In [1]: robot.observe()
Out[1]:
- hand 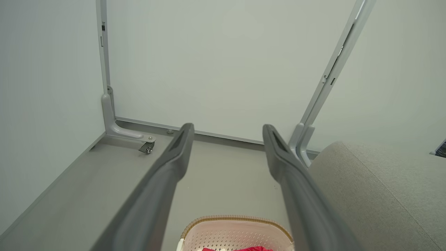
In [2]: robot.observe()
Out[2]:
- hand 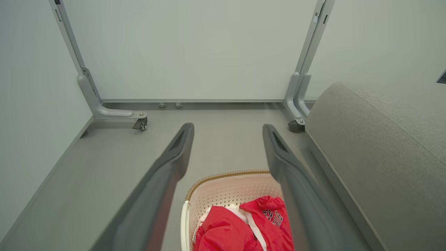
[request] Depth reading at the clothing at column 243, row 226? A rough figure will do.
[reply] 42 centimeters
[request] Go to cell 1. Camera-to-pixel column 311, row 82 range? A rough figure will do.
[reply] 81 centimeters
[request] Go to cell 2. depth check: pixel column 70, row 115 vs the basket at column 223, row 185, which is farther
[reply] pixel column 70, row 115
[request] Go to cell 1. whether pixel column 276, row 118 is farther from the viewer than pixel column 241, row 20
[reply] yep
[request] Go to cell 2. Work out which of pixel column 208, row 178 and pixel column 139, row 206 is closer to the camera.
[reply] pixel column 139, row 206
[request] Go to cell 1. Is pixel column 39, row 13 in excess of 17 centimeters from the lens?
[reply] yep
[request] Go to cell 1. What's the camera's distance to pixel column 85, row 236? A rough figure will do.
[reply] 47 centimeters
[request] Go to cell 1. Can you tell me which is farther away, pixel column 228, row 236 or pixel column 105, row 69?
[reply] pixel column 105, row 69
